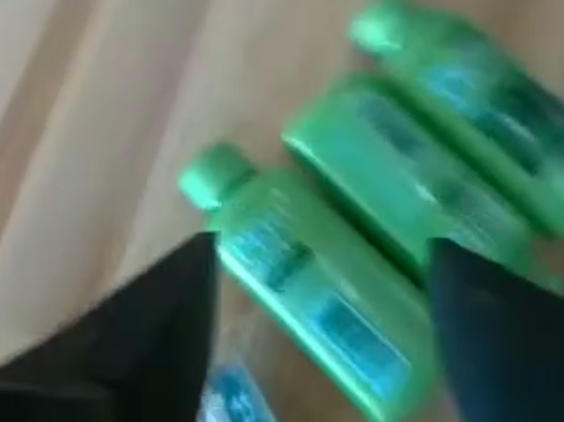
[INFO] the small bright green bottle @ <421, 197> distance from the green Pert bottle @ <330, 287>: 1.5 inches
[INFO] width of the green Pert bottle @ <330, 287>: 1.4 inches
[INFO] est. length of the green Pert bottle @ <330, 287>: 3.9 inches
